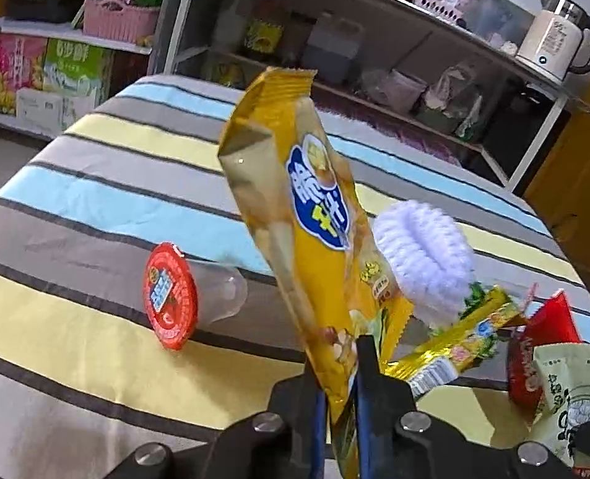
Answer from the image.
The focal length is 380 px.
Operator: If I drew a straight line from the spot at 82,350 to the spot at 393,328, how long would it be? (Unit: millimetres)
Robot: Looks like 143 millimetres.
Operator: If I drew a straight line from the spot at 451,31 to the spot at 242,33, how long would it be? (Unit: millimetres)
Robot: Looks like 626 millimetres.
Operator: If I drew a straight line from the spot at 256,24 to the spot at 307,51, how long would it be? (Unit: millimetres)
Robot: Looks like 183 millimetres.
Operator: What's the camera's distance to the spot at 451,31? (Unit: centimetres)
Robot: Approximately 76.8 centimetres.
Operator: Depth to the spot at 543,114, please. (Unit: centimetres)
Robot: Roughly 109.6 centimetres from the viewpoint.
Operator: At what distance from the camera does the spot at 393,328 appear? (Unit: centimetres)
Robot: Close to 16.1 centimetres.
